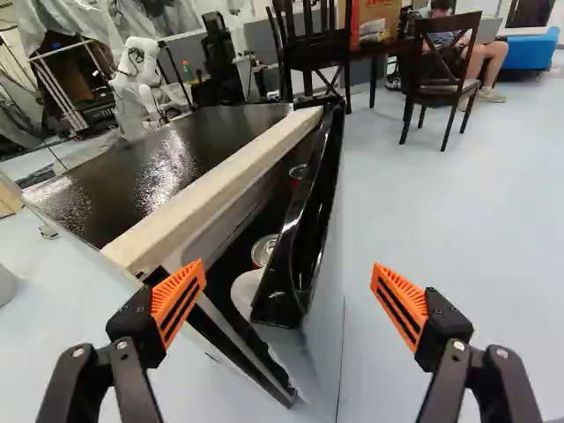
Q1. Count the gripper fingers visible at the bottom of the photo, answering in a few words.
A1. Two gripper fingers

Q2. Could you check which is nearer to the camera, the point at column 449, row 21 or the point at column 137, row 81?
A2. the point at column 449, row 21

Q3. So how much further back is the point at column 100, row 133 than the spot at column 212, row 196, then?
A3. 4.22 m

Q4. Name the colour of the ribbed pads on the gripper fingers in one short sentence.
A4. The ribbed pads are orange.

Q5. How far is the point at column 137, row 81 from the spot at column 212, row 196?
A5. 2.39 m

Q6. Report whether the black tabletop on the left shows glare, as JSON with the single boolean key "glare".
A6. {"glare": true}

